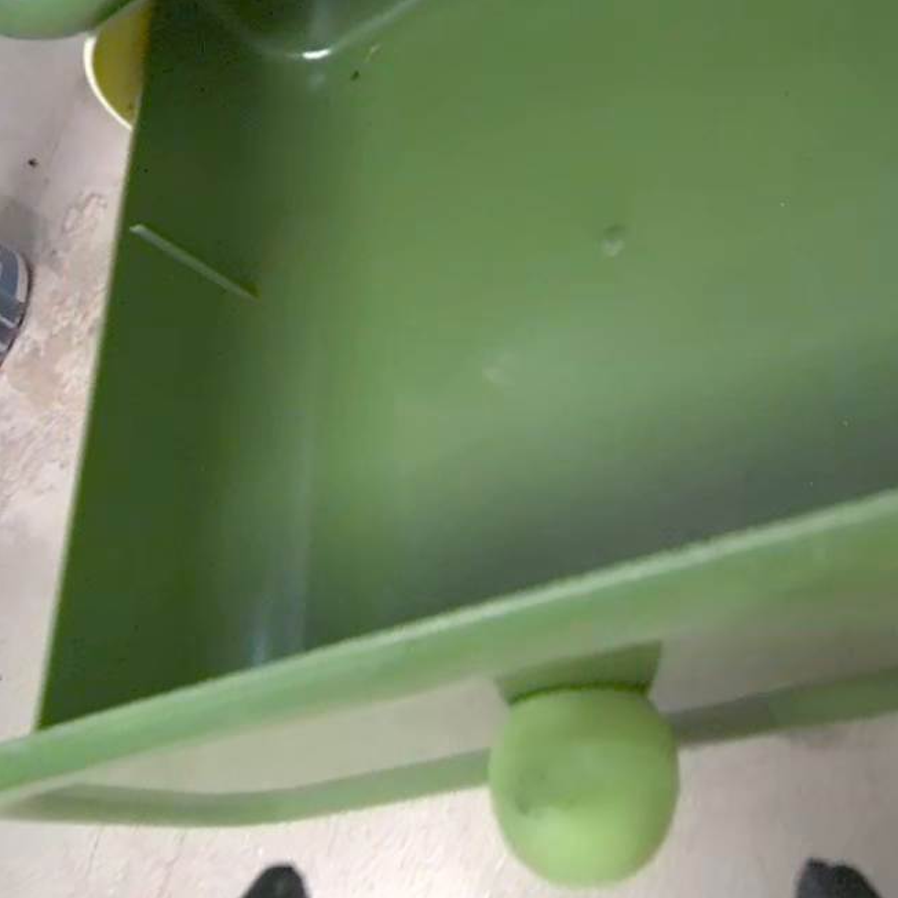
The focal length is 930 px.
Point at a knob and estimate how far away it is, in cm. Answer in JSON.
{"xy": [580, 788], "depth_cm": 11.2}
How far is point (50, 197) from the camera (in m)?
0.369
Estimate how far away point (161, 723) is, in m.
0.116
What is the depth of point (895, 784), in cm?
13.5
